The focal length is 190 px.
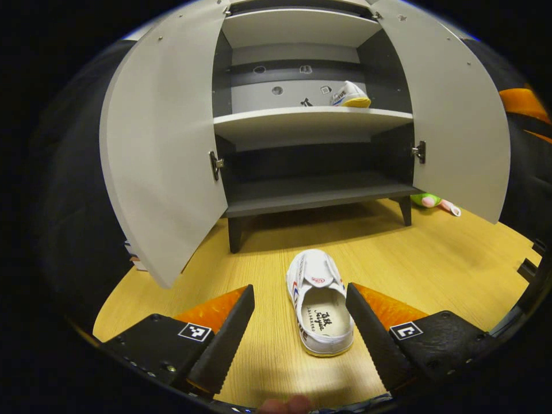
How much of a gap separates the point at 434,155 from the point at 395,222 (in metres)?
0.24

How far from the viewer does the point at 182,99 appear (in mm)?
191

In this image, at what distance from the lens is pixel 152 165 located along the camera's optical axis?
15.5 centimetres

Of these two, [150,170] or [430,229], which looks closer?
[150,170]

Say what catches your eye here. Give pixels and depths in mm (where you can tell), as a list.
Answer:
- wooden counter (444, 264): 234 mm
- shoe cabinet (306, 35)

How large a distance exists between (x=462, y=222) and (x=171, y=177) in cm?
70.0

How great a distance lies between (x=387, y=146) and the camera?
441 mm

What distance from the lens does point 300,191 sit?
0.42m

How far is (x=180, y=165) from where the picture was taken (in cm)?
21.0

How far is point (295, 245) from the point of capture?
417 mm

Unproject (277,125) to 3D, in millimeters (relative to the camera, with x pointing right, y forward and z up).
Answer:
(-3, 372, 206)

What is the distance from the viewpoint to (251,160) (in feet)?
1.86

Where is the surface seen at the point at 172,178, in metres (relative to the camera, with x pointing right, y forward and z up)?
(-0.125, 0.194, 0.038)

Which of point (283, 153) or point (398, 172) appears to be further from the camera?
point (283, 153)

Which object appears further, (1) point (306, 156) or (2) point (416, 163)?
(1) point (306, 156)

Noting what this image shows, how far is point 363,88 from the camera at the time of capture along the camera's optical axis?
0.47 metres

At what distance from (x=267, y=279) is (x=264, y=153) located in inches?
16.40

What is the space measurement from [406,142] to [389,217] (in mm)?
247
